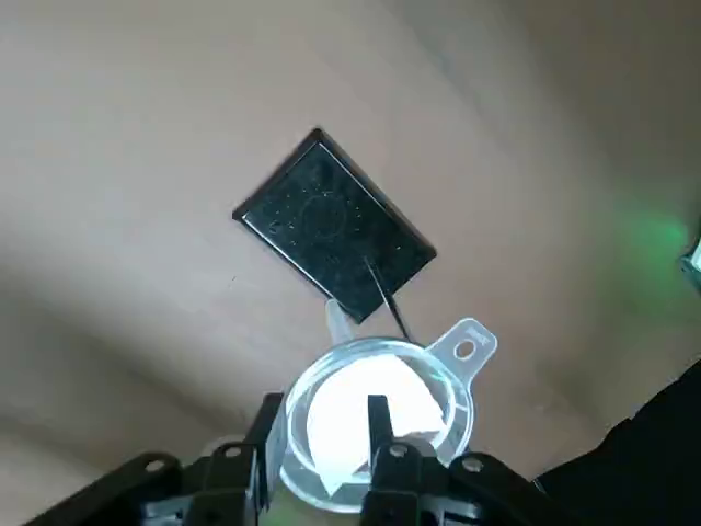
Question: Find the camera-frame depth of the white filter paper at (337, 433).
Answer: 7.0 inches

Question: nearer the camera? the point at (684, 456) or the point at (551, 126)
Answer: the point at (551, 126)

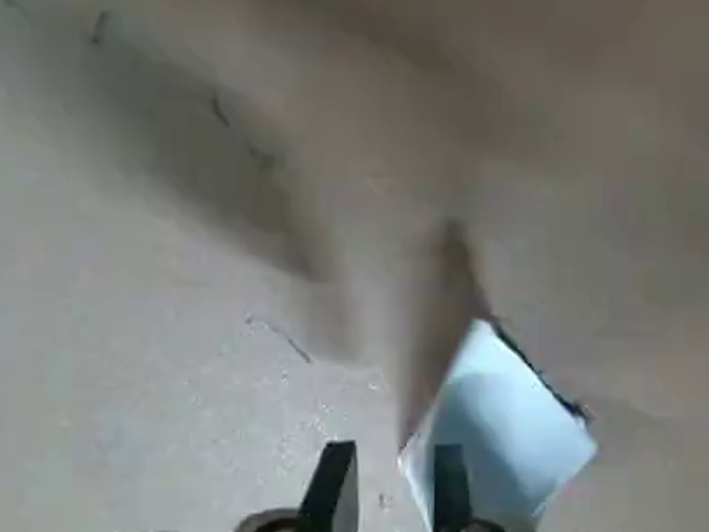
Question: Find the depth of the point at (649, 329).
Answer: 7.2 inches

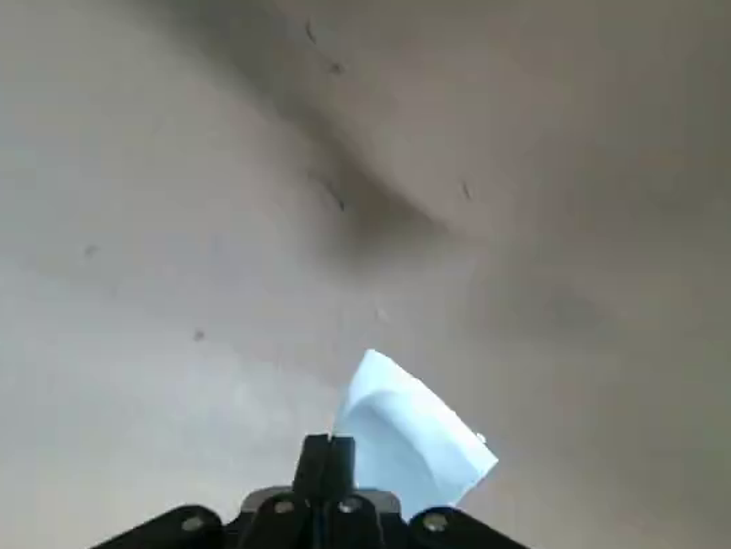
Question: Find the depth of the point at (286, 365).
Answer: 9.6 inches

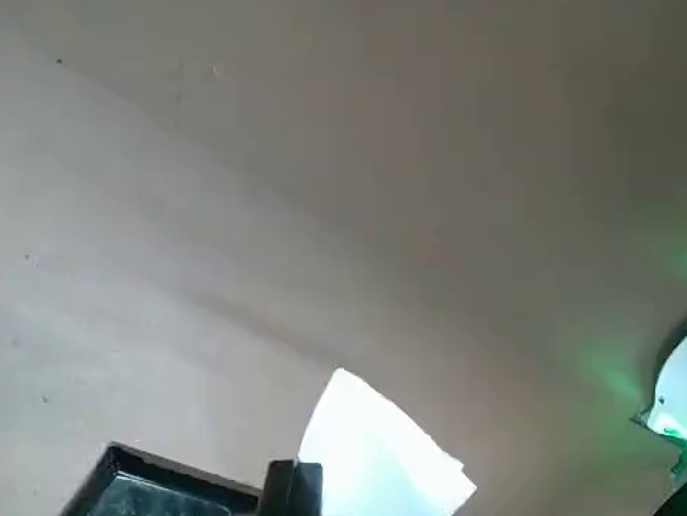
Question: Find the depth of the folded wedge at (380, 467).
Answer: 6.6 inches

